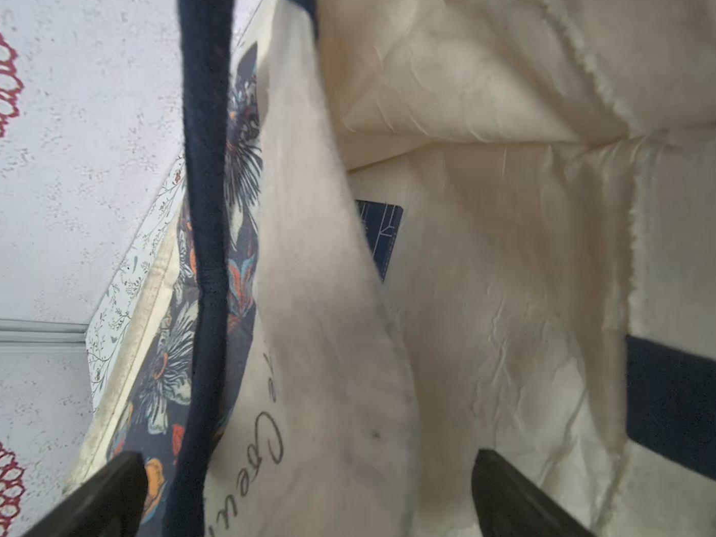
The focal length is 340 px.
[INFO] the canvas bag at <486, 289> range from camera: 0.199m.
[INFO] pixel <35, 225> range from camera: 0.438m.
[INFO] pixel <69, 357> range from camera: 0.585m.
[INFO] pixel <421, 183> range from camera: 0.231m.
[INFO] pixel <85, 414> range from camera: 0.547m.
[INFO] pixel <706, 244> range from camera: 0.158m.
